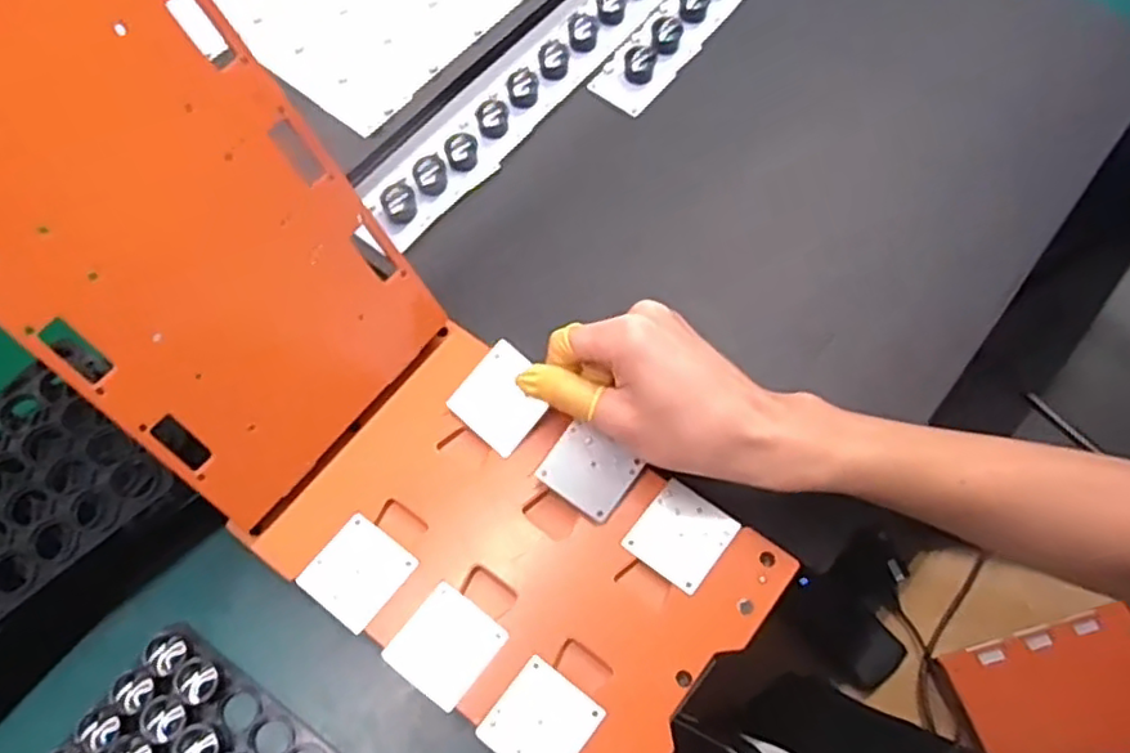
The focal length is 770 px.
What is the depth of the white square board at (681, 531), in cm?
40.3
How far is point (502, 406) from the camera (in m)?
0.418
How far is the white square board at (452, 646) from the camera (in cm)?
38.5
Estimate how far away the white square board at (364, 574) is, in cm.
40.0
